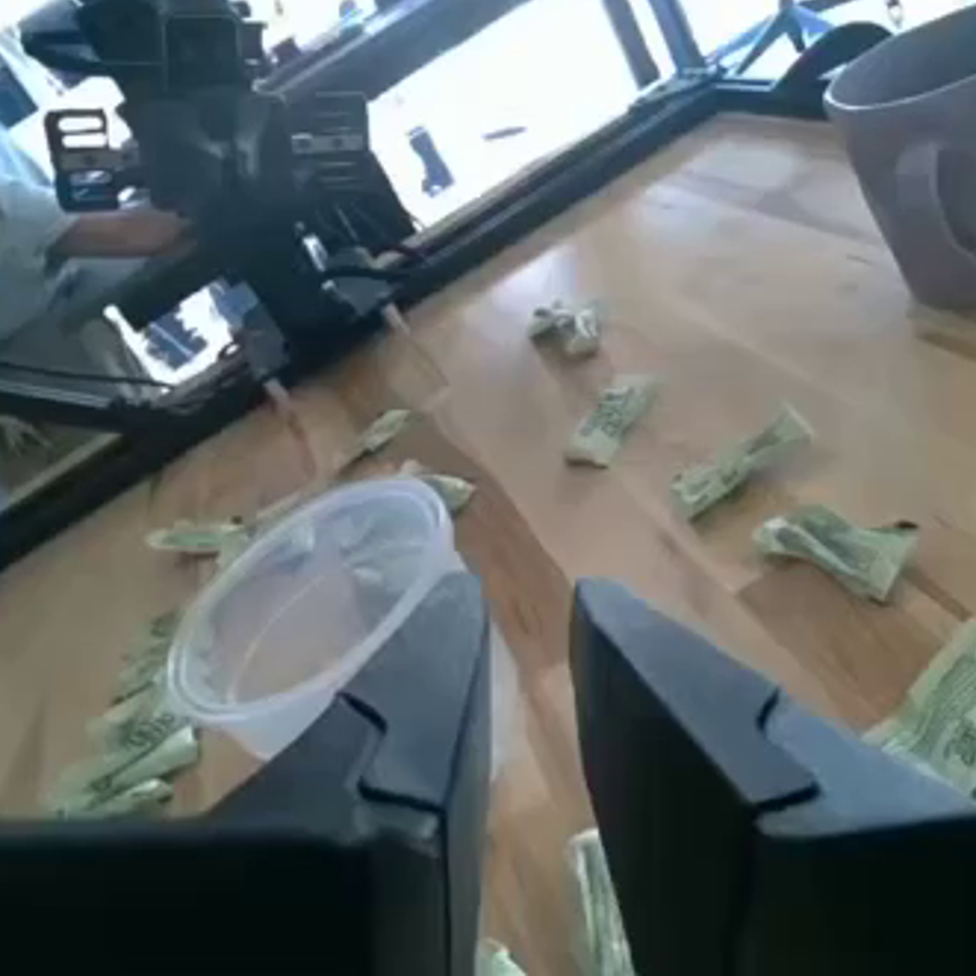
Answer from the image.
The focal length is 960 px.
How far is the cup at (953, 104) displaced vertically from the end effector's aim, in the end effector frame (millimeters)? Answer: up by 51 mm
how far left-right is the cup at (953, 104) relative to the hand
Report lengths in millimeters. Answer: right by 169 mm
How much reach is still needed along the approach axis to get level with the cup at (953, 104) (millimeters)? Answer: about 263 mm
